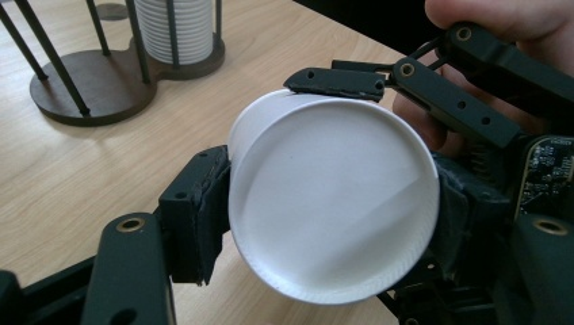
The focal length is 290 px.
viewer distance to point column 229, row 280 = 7.9 in.
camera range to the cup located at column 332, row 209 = 3.3 in.
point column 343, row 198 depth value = 3.3 in.
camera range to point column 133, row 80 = 11.6 in.
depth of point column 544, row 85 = 4.0 in.
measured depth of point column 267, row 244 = 3.3 in.
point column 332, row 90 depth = 4.7 in.
